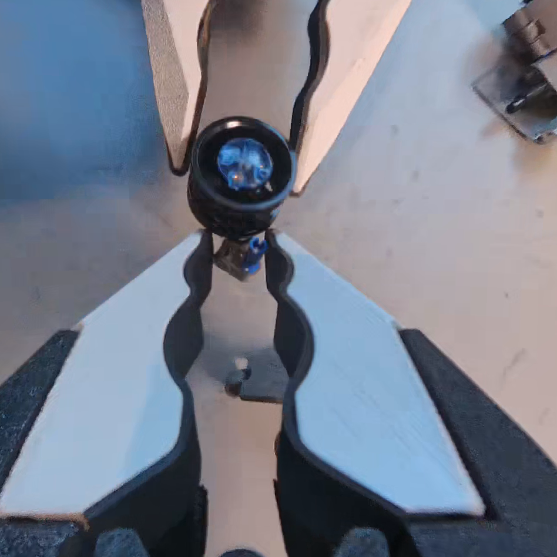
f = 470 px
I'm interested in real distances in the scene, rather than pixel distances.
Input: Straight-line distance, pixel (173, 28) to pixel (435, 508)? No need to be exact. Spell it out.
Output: Twelve centimetres
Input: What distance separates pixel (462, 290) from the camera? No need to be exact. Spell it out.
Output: Twenty centimetres
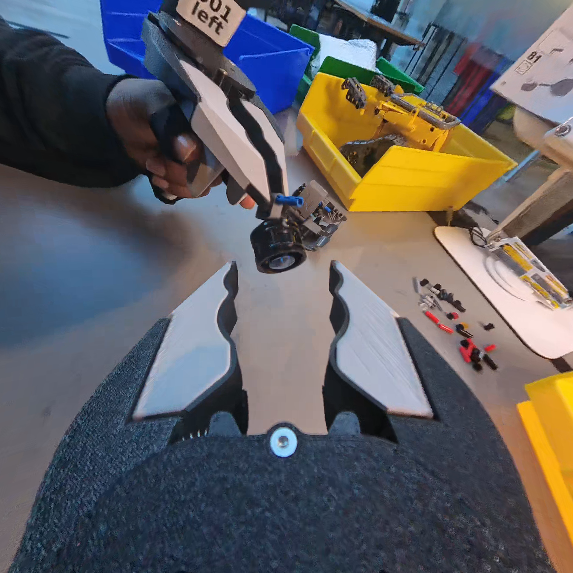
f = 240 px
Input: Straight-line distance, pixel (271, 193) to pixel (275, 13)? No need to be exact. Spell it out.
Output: Five hundred one centimetres
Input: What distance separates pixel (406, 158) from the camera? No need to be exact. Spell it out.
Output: Twenty-nine centimetres
